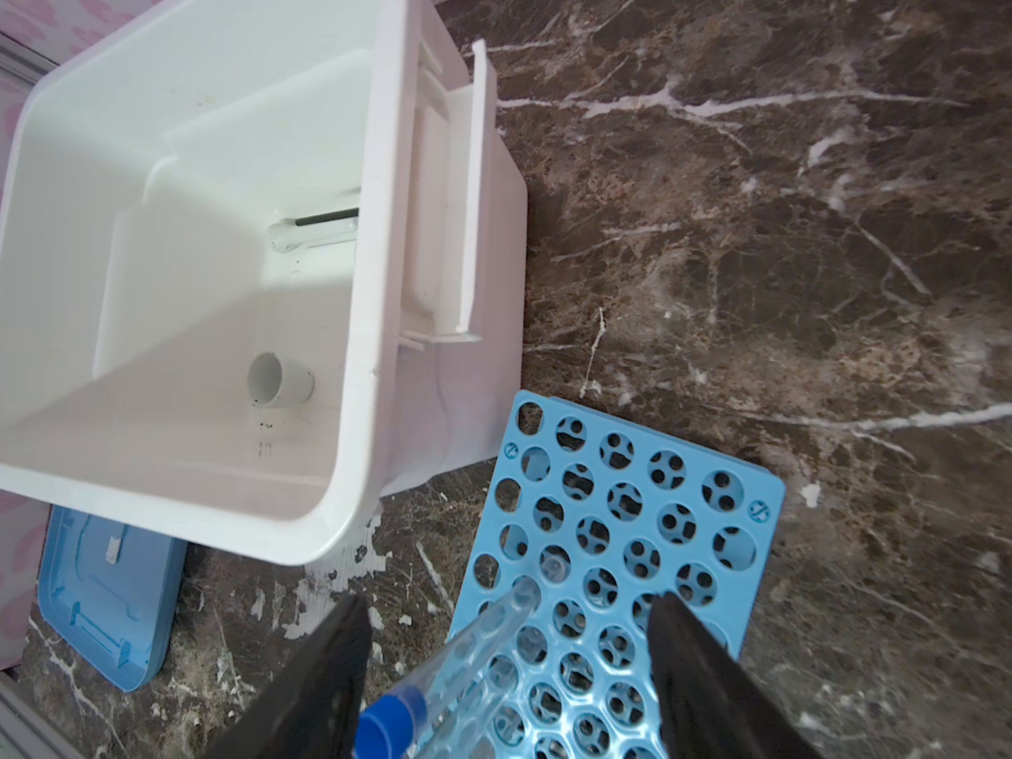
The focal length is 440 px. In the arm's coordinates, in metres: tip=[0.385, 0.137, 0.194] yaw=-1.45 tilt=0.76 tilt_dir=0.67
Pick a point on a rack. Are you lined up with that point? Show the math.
Rack: at (629, 517)
Where the gripper would land if lowered vertically: (620, 524)
Gap right in the image ≈ 0.003 m
Gap up in the image ≈ 0.003 m
Image right, in the arm's axes = (cos(yaw), sin(yaw)) = (cos(-1.45), sin(-1.45)) = (0.121, -0.993)
Image up, in the arm's axes = (-sin(yaw), cos(yaw)) = (0.993, 0.121)
Move = gap right × image right + gap up × image up = 0.003 × (0.121, -0.993) + 0.003 × (0.993, 0.121) = (0.003, -0.003) m
Target = tip + move = (0.385, 0.137) + (0.003, -0.003) = (0.388, 0.134) m
Distance to move = √(0.003² + (-0.003)²) = 0.004 m
Lined up (within 0.02 m)? 0.004 < 0.02, so yes
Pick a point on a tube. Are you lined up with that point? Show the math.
Tube: at (471, 653)
Where the gripper would land if lowered vertically: (620, 524)
Gap right in the image ≈ -0.045 m
Gap up in the image ≈ -0.037 m
Image right, in the arm's axes = (cos(yaw), sin(yaw)) = (cos(-1.45), sin(-1.45)) = (0.121, -0.993)
Image up, in the arm's axes = (-sin(yaw), cos(yaw)) = (0.993, 0.121)
Move = gap right × image right + gap up × image up = -0.045 × (0.121, -0.993) + (-0.037) × (0.993, 0.121) = (-0.042, 0.040) m
Target = tip + move = (0.385, 0.137) + (-0.042, 0.040) = (0.343, 0.177) m
Distance to move = √((-0.042)² + 0.040²) = 0.058 m
Lined up (within 0.02 m)? 0.058 ≥ 0.02, so no
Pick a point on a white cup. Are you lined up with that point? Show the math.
White cup: at (278, 379)
Where the gripper would land if lowered vertically: (620, 524)
Gap right in the image ≈ -0.266 m
Gap up in the image ≈ 0.083 m
Image right, in the arm's axes = (cos(yaw), sin(yaw)) = (cos(-1.45), sin(-1.45)) = (0.121, -0.993)
Image up, in the arm's axes = (-sin(yaw), cos(yaw)) = (0.993, 0.121)
Move = gap right × image right + gap up × image up = -0.266 × (0.121, -0.993) + 0.083 × (0.993, 0.121) = (0.050, 0.274) m
Target = tip + move = (0.385, 0.137) + (0.050, 0.274) = (0.435, 0.411) m
Distance to move = √(0.050² + 0.274²) = 0.279 m
Lined up (within 0.02 m)? 0.279 ≥ 0.02, so no
